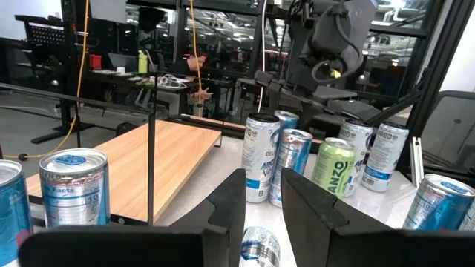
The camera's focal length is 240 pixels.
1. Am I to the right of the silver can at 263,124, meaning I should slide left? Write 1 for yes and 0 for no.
0
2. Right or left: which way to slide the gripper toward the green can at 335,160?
right
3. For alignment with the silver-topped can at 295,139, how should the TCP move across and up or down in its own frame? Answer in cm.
8.1 to the right, then 8.5 down
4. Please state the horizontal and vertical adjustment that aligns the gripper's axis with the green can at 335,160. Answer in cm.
16.1 to the right, then 13.2 down
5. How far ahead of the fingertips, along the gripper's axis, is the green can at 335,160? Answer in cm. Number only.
29.1
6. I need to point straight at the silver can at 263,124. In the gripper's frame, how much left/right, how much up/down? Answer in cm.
2.6 to the right, then 5.8 down
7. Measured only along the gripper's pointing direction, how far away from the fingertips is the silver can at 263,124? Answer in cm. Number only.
26.6
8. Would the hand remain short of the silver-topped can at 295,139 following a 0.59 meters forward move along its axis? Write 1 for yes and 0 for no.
0
